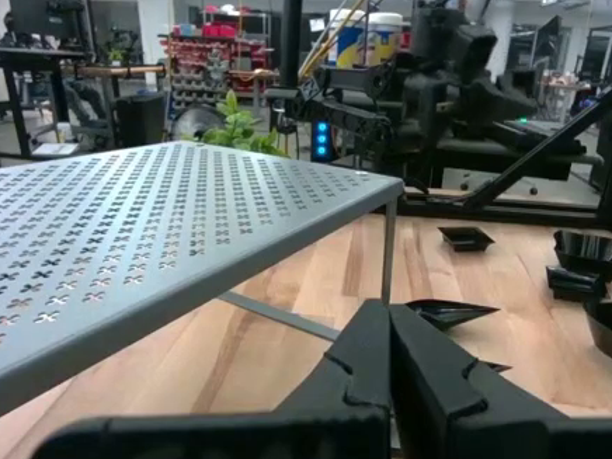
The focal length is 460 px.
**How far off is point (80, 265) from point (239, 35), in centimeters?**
406.1 cm

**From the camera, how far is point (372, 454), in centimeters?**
3.6 cm

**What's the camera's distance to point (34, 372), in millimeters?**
140 mm

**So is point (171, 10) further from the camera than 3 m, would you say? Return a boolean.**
true

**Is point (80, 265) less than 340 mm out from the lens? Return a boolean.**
true

